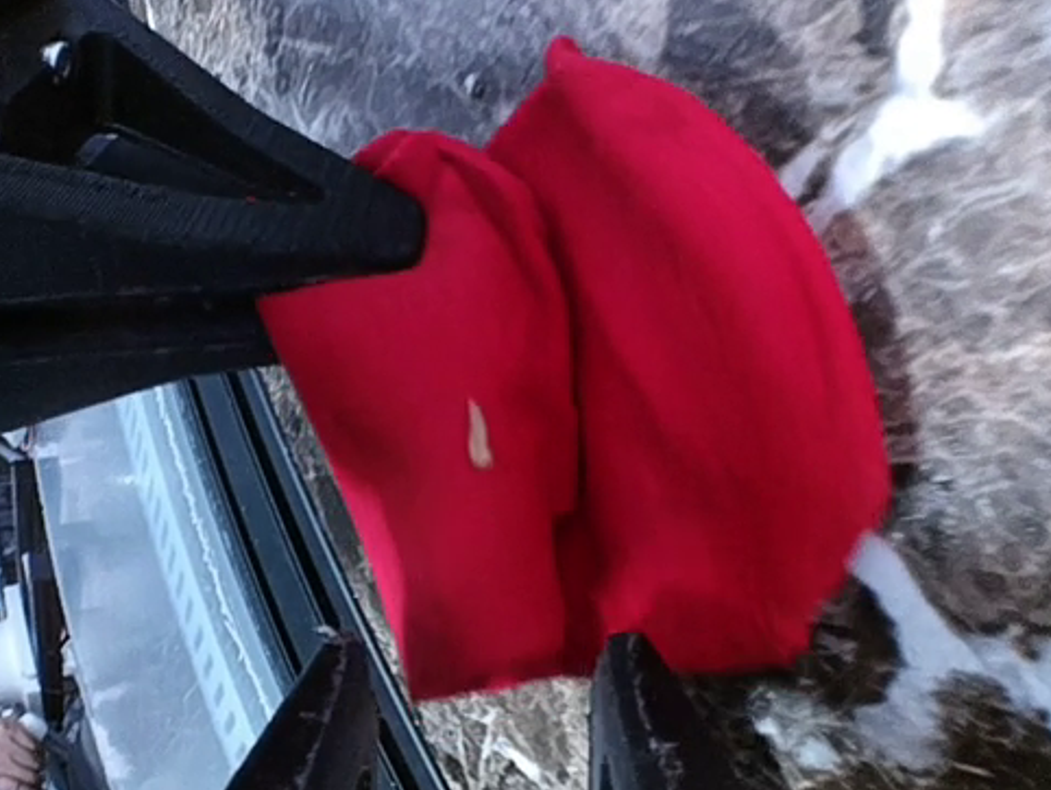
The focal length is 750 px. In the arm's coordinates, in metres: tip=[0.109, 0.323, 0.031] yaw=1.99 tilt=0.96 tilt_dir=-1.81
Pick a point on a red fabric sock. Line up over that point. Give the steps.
Red fabric sock: pixel (598, 426)
Going straight down, the gripper lands at: (553, 650)
Offset right in the picture ~ 0.000 m
Offset up in the picture ~ 0.026 m
Picture right, in the arm's axes = (cos(yaw), sin(yaw)) = (cos(1.99), sin(1.99)) = (-0.407, 0.913)
Picture up, in the arm's axes = (-sin(yaw), cos(yaw)) = (-0.913, -0.407)
Move = offset right * picture right + offset up * picture up = 0.000 * (-0.407, 0.913) + 0.026 * (-0.913, -0.407) = (-0.024, -0.011) m
New position = tip + move = (0.109, 0.323) + (-0.024, -0.011) = (0.085, 0.312) m
Length of the move = sqrt((-0.024)**2 + (-0.011)**2) = 0.026 m
Lined up already (within 0.02 m)? 0.026 >= 0.02, so no
